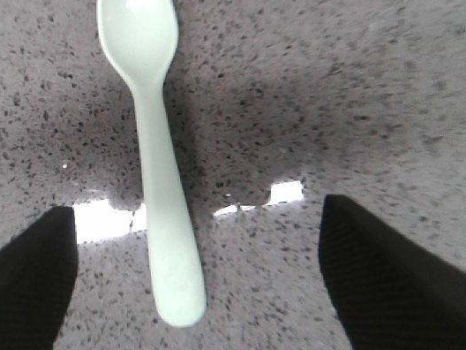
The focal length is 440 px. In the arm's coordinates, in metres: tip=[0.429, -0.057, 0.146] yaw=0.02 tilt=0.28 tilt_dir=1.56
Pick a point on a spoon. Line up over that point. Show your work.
Spoon: pixel (155, 147)
Spot straight below the gripper: (189, 167)
Offset right in the image ≈ -0.015 m
Offset up in the image ≈ 0.010 m
Image right, in the arm's axes = (cos(yaw), sin(yaw)) = (cos(0.02), sin(0.02)) = (1.000, 0.020)
Image up, in the arm's axes = (-sin(yaw), cos(yaw)) = (-0.020, 1.000)
Move = offset right * image right + offset up * image up = -0.015 * (1.000, 0.020) + 0.010 * (-0.020, 1.000) = (-0.015, 0.010) m
Target = tip + move = (0.429, -0.057) + (-0.015, 0.010) = (0.414, -0.047) m
Length of the move = sqrt((-0.015)^2 + 0.010^2) = 0.018 m
Lined up before moving (within 0.02 m)? 0.018 < 0.02, so yes
